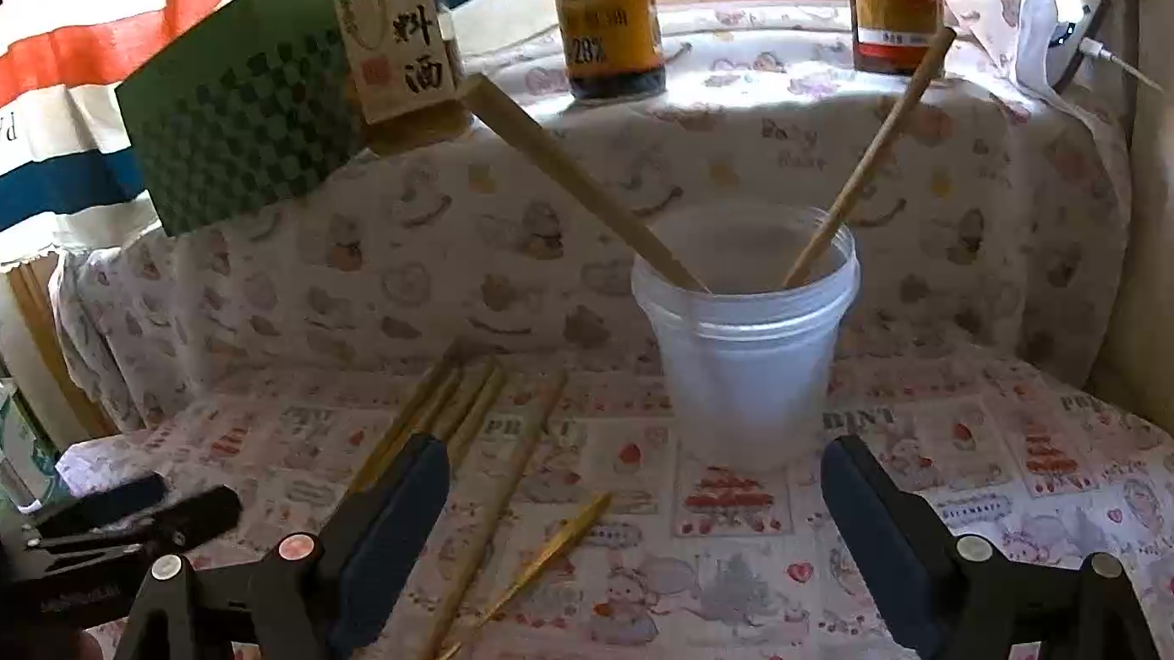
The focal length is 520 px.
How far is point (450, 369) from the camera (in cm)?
33.2
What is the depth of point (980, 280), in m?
0.29
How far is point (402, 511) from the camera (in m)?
0.08
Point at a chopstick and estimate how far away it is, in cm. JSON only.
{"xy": [864, 171], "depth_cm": 20.5}
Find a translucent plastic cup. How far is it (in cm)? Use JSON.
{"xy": [746, 354], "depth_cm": 19.0}
